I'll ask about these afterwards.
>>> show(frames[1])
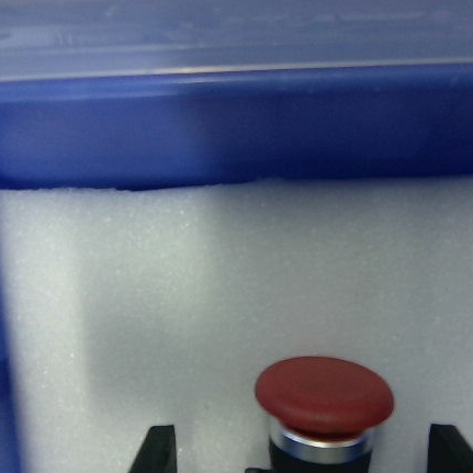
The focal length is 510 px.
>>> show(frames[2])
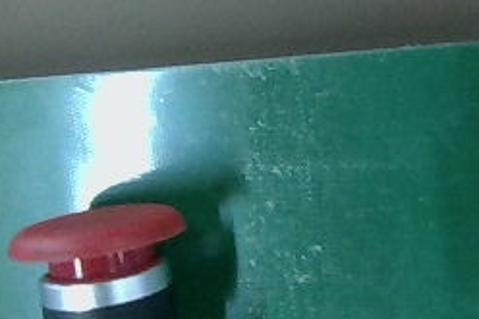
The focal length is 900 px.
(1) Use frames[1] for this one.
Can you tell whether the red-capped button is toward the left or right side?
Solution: right
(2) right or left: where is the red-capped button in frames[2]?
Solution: left
